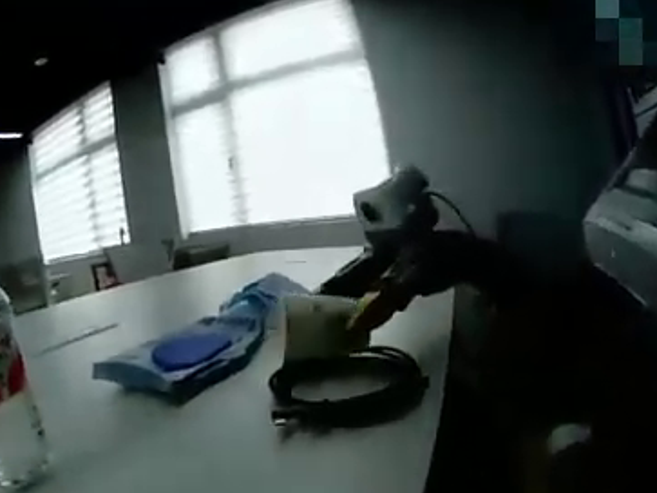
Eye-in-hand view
the wipes pack located at (178,357) camera depth (meters) ... 0.36
the spot at (13,252) distance from lens (meters) ... 4.07
sensor-to-spot at (261,231) distance (meters) ... 2.87
depth separation the spot at (60,338) to the spot at (364,80) (meters) ... 1.96
